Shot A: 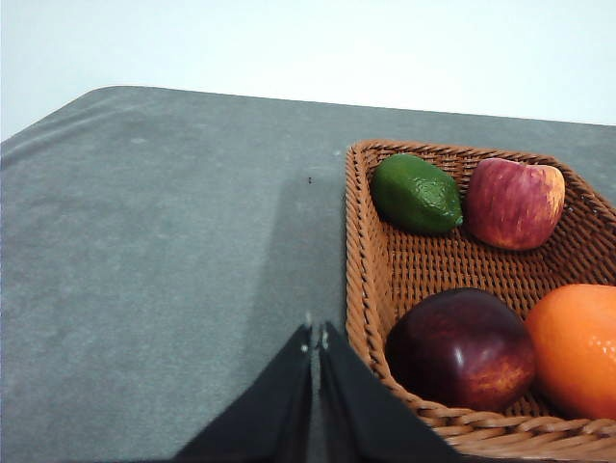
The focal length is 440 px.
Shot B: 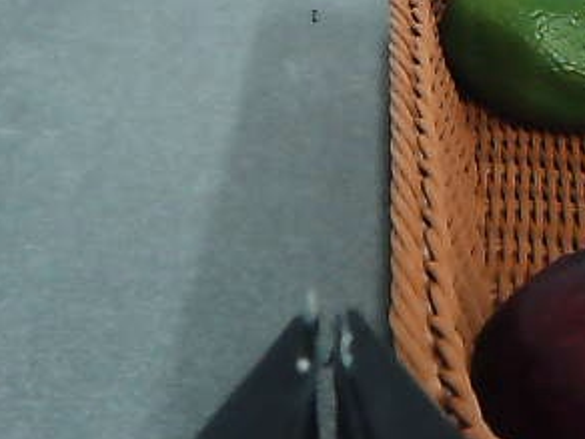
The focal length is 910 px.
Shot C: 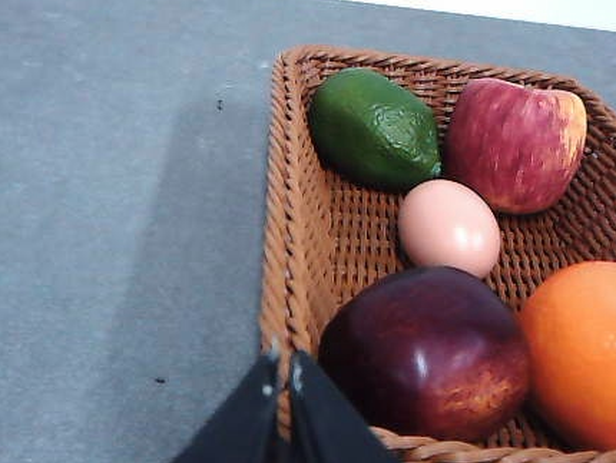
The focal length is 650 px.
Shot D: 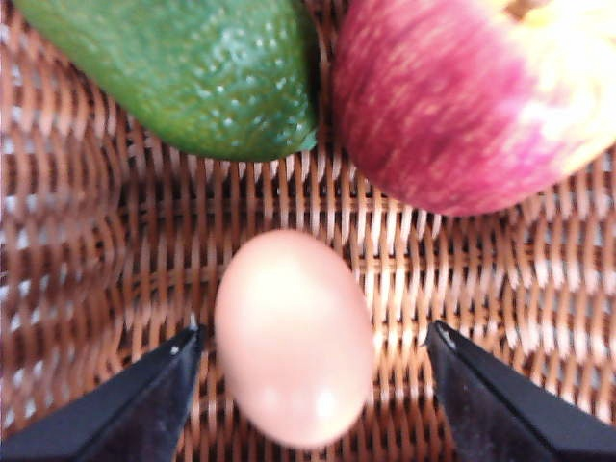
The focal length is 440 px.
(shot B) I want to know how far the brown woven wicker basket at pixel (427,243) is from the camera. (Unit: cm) Roughly 22.7 cm
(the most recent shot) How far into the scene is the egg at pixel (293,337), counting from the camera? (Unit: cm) Roughly 10.9 cm
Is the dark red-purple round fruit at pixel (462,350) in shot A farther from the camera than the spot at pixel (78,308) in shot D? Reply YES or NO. YES
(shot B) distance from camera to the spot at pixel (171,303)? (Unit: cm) Roughly 29.8 cm
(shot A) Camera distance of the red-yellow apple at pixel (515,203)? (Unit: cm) Roughly 32.3 cm
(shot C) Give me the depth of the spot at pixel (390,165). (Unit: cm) Roughly 35.2 cm
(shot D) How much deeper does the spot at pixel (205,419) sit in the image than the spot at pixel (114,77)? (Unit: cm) Roughly 5.0 cm
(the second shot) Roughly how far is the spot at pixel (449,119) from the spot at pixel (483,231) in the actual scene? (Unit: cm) Roughly 4.1 cm
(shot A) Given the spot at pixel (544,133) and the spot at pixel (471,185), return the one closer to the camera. The spot at pixel (471,185)
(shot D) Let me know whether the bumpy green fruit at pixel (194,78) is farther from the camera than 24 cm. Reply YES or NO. NO
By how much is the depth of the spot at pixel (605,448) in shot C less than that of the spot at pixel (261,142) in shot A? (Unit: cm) 33.3 cm
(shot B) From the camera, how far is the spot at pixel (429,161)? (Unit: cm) Roughly 25.2 cm
